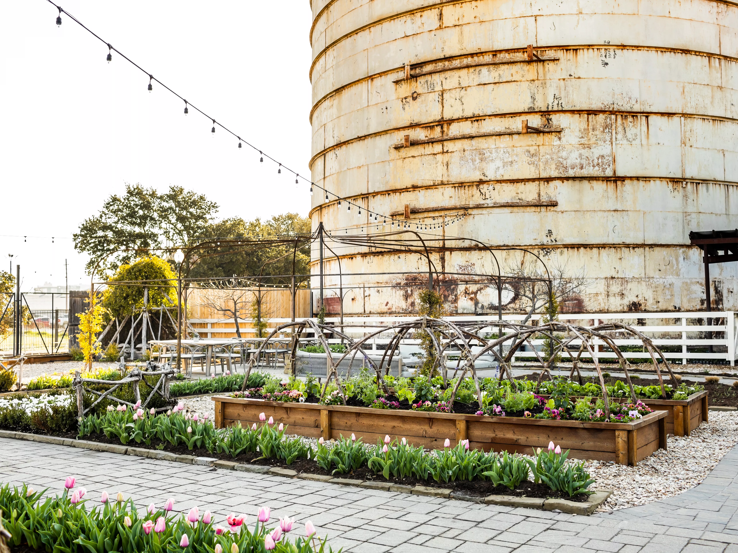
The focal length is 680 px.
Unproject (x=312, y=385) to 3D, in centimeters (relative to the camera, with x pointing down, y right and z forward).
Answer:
(143, -74, 896)

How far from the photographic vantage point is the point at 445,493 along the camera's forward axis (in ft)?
18.1

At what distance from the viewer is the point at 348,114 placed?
25.7 m

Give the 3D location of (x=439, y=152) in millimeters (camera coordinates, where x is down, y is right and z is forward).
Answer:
(-4191, 2388, 22983)

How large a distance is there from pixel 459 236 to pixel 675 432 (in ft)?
50.1

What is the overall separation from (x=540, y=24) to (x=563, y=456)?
19.3 m

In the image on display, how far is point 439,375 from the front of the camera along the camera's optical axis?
454 inches

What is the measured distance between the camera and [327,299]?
27.1 meters

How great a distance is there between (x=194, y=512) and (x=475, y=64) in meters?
20.9

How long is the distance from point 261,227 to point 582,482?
165 ft

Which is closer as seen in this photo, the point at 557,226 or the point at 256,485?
the point at 256,485

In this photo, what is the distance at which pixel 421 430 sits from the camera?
740 centimetres

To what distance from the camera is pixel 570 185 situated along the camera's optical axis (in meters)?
21.8

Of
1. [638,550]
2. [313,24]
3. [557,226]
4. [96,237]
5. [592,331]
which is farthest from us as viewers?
[96,237]

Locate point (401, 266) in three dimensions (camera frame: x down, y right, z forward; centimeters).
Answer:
(-35, 115, 2396)

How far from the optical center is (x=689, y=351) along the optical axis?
2092 centimetres

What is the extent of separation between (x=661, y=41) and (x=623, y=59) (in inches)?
57.5

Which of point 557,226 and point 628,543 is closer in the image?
point 628,543

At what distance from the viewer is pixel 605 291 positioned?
2186cm

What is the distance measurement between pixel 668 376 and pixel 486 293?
30.5 ft

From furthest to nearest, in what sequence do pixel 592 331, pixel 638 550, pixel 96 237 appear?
pixel 96 237
pixel 592 331
pixel 638 550

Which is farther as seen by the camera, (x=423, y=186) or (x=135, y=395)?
(x=423, y=186)

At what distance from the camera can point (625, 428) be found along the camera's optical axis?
21.0 ft
